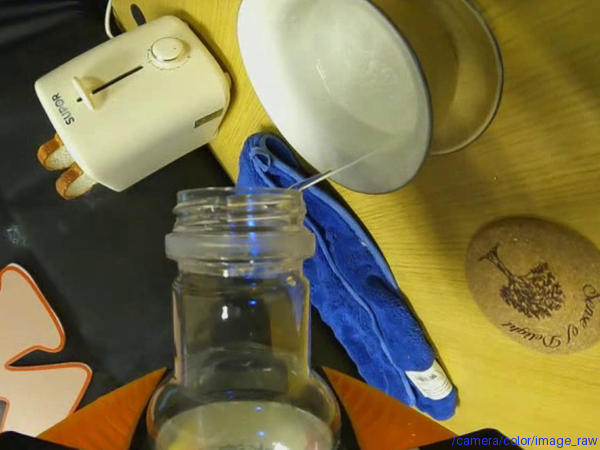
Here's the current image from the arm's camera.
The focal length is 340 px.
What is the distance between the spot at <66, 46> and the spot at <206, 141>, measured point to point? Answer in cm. 28.8
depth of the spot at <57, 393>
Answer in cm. 29.6
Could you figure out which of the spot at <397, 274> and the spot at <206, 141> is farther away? spot at <206, 141>
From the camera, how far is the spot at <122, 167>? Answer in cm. 27.1
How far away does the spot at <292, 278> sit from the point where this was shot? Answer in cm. 9.1
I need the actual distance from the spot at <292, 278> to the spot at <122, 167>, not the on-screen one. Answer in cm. 25.1
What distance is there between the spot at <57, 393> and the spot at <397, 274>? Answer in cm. 43.4
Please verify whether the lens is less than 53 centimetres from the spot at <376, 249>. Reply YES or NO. YES
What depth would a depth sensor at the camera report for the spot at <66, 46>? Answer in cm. 34.4
